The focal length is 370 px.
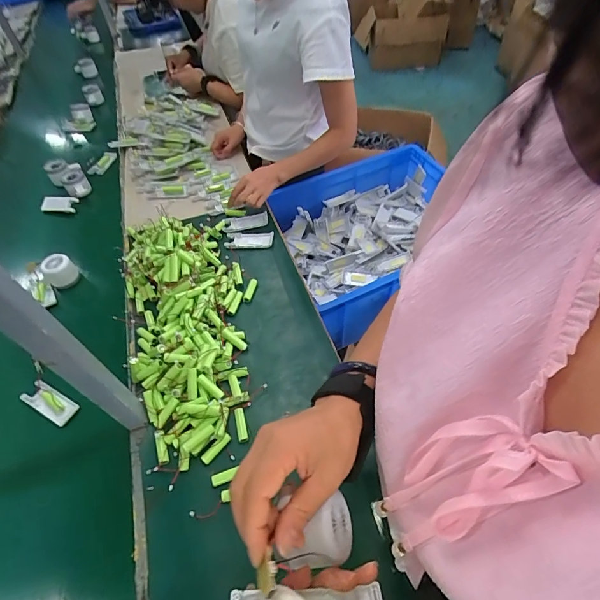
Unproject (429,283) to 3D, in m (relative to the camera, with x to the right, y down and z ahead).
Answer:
(0.090, -0.012, 0.259)

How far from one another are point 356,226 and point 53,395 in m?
0.77

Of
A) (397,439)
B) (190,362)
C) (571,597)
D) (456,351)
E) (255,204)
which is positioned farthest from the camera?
(255,204)

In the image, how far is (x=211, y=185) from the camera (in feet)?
3.08

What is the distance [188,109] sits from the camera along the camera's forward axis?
1095mm

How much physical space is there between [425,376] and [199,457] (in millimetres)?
402

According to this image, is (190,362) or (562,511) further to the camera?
(190,362)

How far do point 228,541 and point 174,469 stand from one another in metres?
0.12

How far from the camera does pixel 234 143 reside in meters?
1.00

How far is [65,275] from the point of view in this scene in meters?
0.81

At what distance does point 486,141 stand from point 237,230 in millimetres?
645

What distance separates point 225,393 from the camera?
596 millimetres

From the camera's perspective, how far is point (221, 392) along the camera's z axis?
58.9 centimetres

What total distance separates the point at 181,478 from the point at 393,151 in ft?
3.05

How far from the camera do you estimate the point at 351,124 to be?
79.1 centimetres

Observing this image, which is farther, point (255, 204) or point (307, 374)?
point (255, 204)

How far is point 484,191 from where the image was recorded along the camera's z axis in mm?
243

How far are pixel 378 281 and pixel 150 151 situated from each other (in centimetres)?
72.6

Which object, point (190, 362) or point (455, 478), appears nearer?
point (455, 478)

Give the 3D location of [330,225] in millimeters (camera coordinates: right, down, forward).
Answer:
(82, -201, 1004)

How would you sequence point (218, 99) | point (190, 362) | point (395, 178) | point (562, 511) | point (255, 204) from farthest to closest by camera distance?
point (218, 99) → point (395, 178) → point (255, 204) → point (190, 362) → point (562, 511)

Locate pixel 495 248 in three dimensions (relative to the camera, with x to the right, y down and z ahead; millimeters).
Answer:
(123, -32, 233)

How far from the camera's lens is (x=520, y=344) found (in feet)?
0.72
